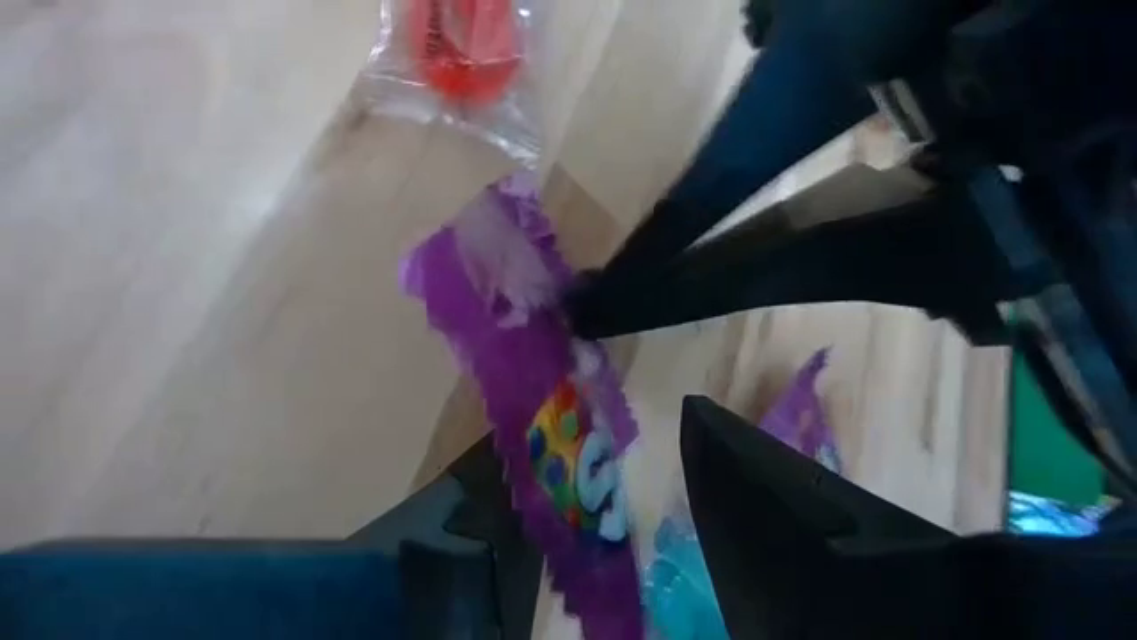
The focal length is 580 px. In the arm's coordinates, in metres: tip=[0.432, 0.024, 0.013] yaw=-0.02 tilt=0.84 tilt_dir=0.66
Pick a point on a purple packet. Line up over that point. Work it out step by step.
Purple packet: pixel (484, 255)
Going straight down, the gripper lands at: (543, 422)
Offset right in the image ≈ -0.018 m
Offset up in the image ≈ 0.035 m
Image right, in the arm's axes = (cos(yaw), sin(yaw)) = (cos(-0.02), sin(-0.02)) = (1.000, -0.020)
Image up, in the arm's axes = (-sin(yaw), cos(yaw)) = (0.020, 1.000)
Move = offset right * image right + offset up * image up = -0.018 * (1.000, -0.020) + 0.035 * (0.020, 1.000) = (-0.017, 0.035) m
New position = tip + move = (0.432, 0.024) + (-0.017, 0.035) = (0.415, 0.059) m
Distance to move = sqrt((-0.017)^2 + 0.035^2) = 0.039 m
Lined up before moving (within 0.02 m)? 0.039 >= 0.02, so no
